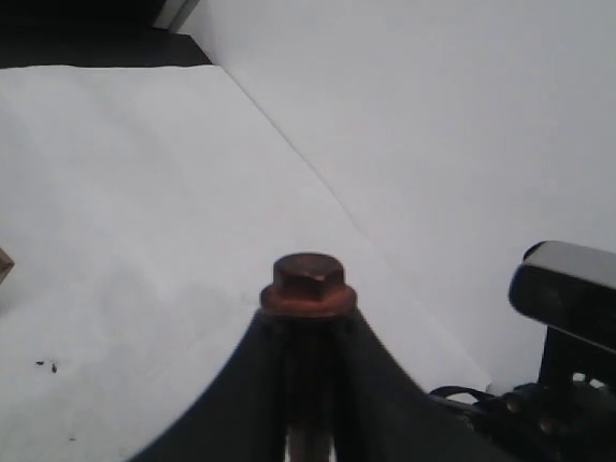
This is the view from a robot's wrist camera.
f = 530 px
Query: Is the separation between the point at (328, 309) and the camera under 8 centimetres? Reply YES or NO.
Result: NO
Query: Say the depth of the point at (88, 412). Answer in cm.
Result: 34.8 centimetres from the camera.
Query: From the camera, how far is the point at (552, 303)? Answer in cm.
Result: Depth: 21.7 centimetres.
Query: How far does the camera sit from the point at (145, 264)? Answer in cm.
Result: Looks like 45.2 centimetres.
